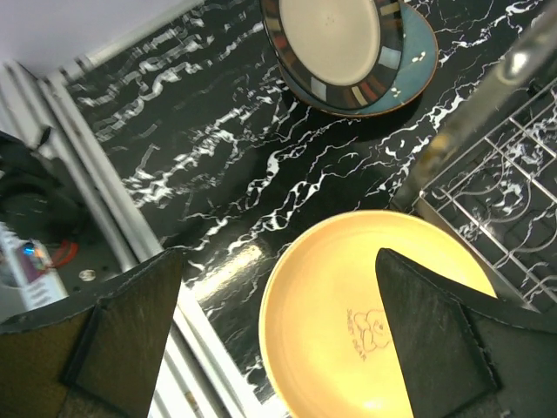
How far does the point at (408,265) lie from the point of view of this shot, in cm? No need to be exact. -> About 12 centimeters.
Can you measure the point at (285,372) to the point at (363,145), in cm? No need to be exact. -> ~29 centimeters
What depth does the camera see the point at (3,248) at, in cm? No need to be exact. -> About 44 centimeters from the camera.
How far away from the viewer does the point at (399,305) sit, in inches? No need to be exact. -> The point at (399,305) sits about 5 inches away.
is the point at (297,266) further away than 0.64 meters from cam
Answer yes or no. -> no
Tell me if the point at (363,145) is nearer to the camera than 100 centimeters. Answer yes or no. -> yes
